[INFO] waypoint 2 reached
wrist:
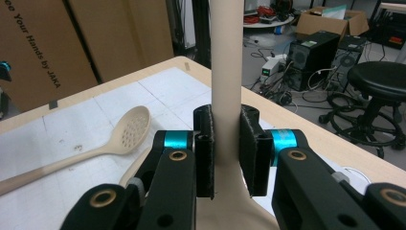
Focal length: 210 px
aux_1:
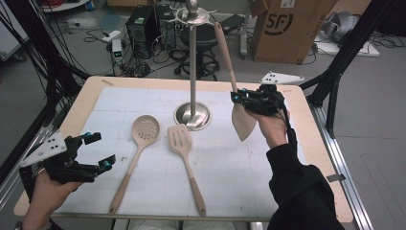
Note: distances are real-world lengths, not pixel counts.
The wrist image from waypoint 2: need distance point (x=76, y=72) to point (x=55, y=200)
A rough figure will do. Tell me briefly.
About 171 cm apart.

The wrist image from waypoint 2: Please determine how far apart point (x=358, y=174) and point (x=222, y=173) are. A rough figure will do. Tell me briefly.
Around 34 cm, point to point.

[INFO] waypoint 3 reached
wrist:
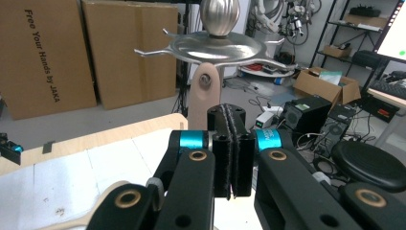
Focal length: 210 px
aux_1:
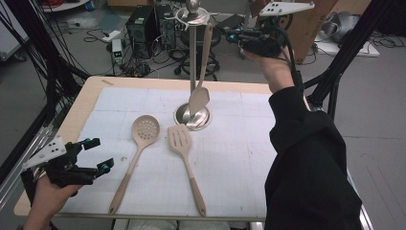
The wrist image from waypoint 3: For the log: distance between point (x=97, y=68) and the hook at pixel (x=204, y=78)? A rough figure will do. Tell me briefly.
That's roughly 183 cm.

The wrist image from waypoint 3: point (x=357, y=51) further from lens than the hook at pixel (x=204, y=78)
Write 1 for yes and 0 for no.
1

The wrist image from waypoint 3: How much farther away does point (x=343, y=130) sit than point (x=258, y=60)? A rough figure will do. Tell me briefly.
Roughly 131 cm.

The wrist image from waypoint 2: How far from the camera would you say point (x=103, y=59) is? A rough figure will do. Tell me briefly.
174 cm.

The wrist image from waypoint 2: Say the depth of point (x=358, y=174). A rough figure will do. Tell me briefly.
Looks like 33 cm.

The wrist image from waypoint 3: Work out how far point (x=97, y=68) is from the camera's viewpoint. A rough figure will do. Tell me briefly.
Roughly 170 cm from the viewpoint.

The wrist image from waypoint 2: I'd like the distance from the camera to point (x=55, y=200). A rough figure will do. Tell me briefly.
About 33 cm.

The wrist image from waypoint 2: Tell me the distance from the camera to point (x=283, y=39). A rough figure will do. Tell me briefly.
Roughly 251 cm from the viewpoint.

